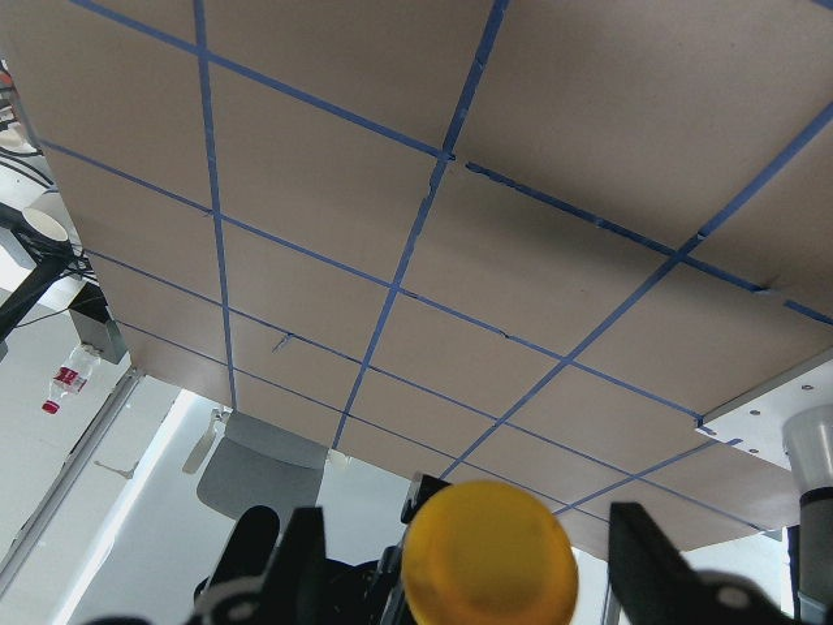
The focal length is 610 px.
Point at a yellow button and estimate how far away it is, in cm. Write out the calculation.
Position in the image: (487, 560)
Opposite edges: (404, 553), (572, 553)
Span in pixels = 572 - 404 = 168 px
Actual span ≈ 3.8 cm
Distance from the camera = focal length · actual span / span in pixels = 610 · 3.8 / 168 = 13.8 cm
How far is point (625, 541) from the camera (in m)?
0.137
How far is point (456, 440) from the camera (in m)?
1.113
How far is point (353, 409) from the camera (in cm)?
114.2
